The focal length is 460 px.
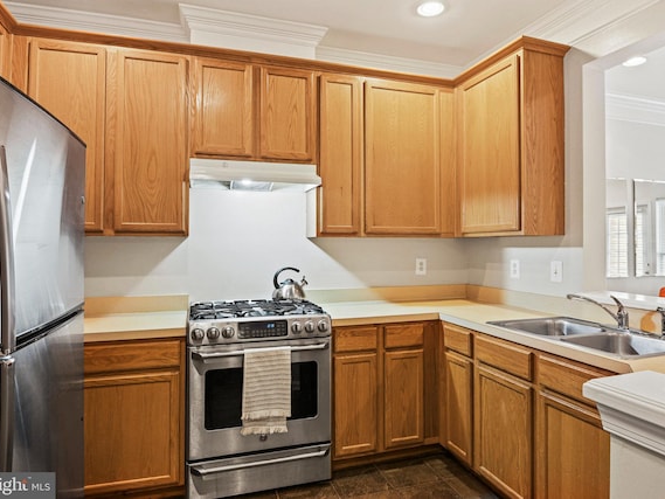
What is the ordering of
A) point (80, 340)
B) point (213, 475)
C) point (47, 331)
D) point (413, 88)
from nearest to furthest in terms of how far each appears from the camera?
point (47, 331)
point (80, 340)
point (213, 475)
point (413, 88)

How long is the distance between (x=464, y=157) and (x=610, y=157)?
2321 mm

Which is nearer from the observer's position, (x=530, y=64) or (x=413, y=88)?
(x=530, y=64)

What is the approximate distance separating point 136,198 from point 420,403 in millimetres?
2007

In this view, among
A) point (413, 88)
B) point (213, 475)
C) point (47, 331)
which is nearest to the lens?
point (47, 331)

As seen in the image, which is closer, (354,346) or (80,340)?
(80,340)

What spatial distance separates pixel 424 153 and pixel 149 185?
173 cm

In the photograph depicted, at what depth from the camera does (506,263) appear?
308 cm

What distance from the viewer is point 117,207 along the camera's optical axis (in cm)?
256

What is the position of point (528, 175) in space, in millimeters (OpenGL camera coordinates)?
(1067, 400, -2472)

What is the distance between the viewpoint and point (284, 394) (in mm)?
2383

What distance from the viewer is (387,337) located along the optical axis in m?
2.66

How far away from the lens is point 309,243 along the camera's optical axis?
3.18 metres

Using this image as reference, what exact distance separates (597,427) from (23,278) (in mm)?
1932

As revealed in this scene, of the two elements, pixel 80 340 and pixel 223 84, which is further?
pixel 223 84

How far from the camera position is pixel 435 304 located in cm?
316

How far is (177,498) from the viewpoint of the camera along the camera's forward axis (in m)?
2.40

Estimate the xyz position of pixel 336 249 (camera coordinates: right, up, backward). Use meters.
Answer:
(0.03, 0.00, -3.24)

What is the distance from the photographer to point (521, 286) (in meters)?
2.93

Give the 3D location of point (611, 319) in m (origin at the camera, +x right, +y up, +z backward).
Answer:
(1.40, -0.35, -2.26)

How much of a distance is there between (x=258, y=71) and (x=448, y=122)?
1.29 meters

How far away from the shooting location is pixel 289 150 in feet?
9.22

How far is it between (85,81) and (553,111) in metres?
2.56
